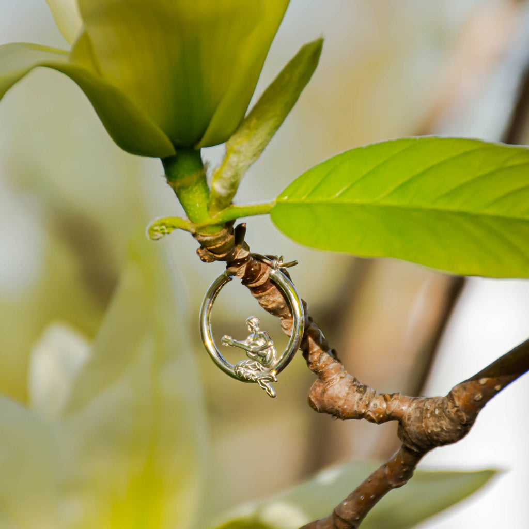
The width across the mermaid charm near (258, 338) works out to 0.6 inches.
The real-world width of the green stem near (189, 183) is close to 0.2 inches.
From the lens, the mermaid charm near (258, 338) is about 5.0 inches away.
At its longest, the green stem near (189, 183) measures roughly 0.4 inches.
The longest side of the green leaf near (263, 124) is approximately 1.1 inches.
The depth of the green stem near (189, 183) is 4.1 inches.
The Euclidean distance from the green leaf near (263, 124) to the green stem near (189, 183) measures 0.5 inches.
